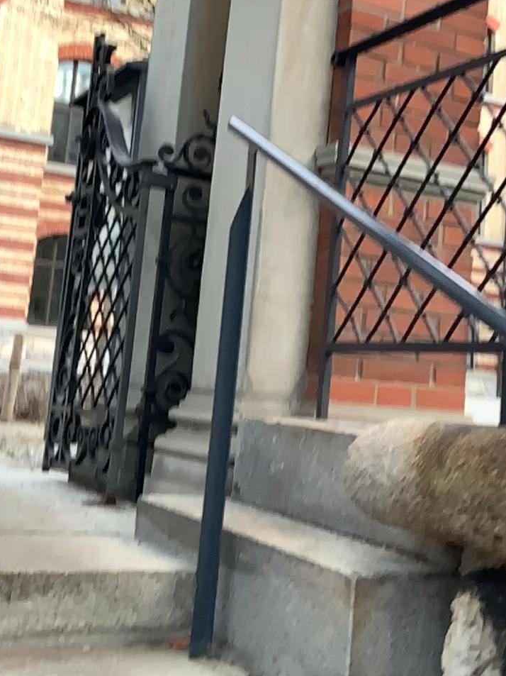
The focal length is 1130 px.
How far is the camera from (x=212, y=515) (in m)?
2.67

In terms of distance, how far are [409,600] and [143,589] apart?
747 millimetres

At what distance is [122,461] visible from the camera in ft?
12.1

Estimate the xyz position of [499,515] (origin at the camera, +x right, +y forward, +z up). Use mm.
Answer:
(365, 1695, -260)

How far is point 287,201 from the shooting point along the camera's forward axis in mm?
3198

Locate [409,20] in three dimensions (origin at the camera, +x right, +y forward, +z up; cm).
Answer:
(38, 267, 77)

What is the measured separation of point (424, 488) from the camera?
74.8 inches

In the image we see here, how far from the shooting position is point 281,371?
10.7ft

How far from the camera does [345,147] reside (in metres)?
3.15

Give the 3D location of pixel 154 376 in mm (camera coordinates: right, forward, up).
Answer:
(-324, 3790, -123)

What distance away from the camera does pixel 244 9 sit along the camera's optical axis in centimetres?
350

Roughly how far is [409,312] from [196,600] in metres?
0.94

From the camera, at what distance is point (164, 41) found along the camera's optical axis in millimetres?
4108

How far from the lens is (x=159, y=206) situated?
385 centimetres
